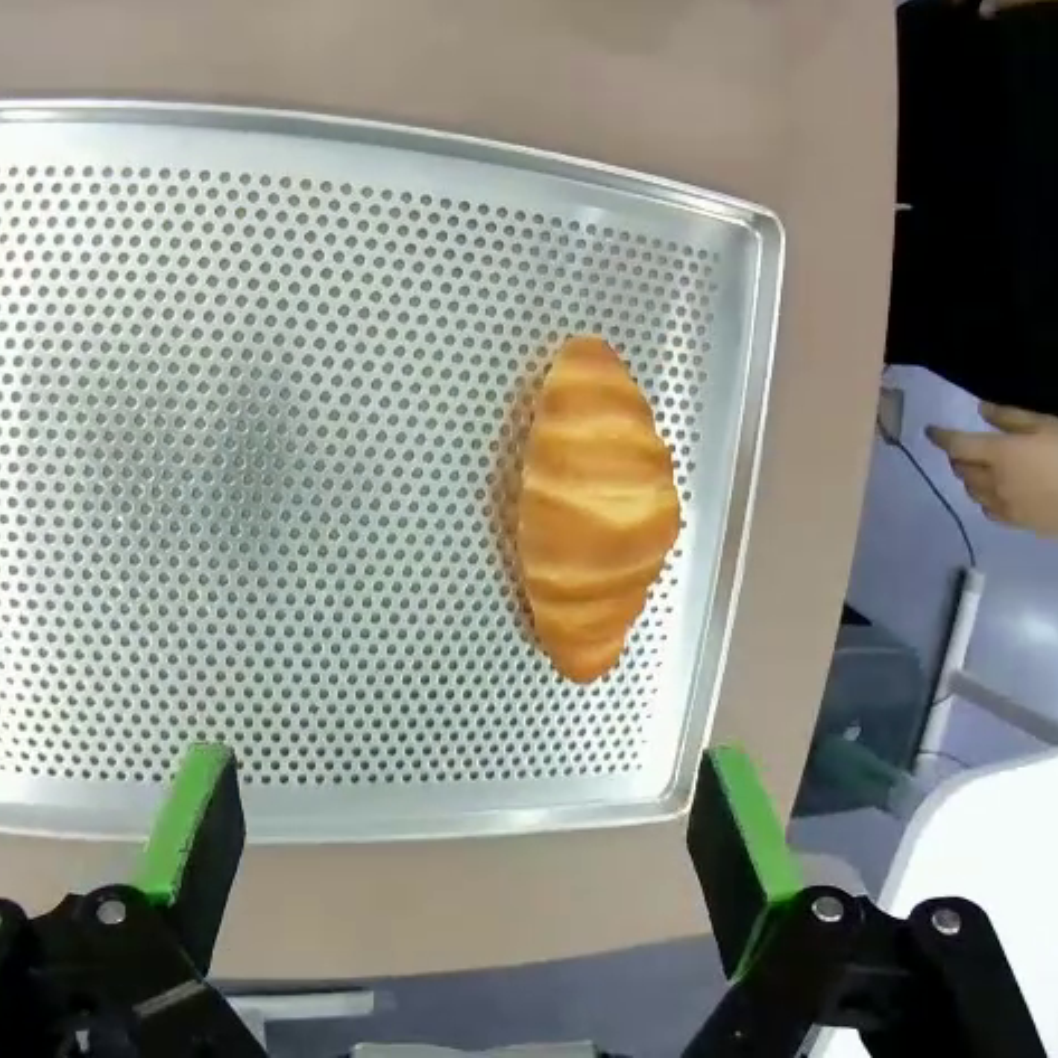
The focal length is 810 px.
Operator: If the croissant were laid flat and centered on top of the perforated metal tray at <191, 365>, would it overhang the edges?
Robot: No.
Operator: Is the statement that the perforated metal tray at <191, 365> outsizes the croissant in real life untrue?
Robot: No.
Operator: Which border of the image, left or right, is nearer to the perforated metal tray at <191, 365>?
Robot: Left.
